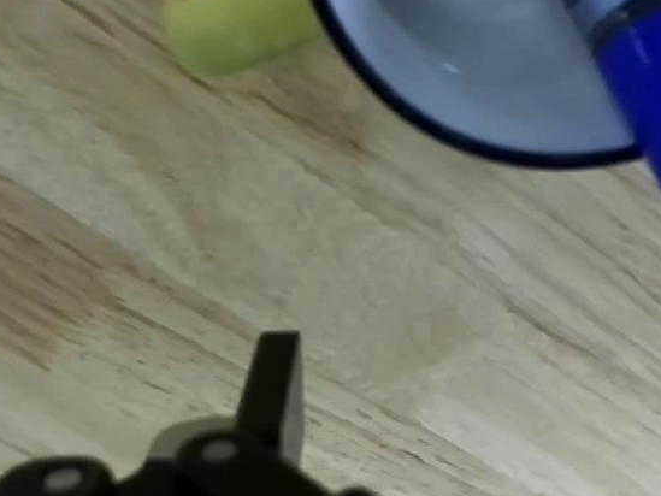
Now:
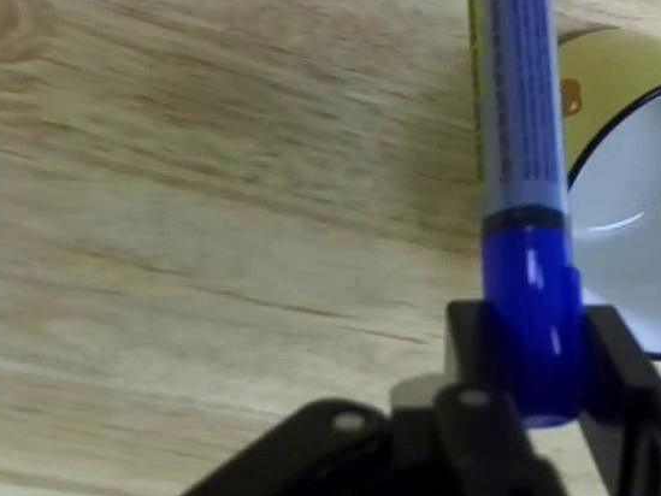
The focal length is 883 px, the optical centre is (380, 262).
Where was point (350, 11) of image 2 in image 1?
out of view
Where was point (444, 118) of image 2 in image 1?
out of view
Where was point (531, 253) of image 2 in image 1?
moved
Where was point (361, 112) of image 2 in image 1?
out of view
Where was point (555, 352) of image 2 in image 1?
moved
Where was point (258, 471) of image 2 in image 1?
on the gripper
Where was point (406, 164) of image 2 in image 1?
out of view
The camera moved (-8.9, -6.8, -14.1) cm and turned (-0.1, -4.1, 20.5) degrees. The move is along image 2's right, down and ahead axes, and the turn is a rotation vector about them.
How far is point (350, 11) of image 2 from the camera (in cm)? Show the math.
In image 1: out of view, so can't triangulate
Estimated depth ≈ 30.7 cm
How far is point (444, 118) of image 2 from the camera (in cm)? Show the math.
In image 1: out of view, so can't triangulate
Estimated depth ≈ 32.9 cm
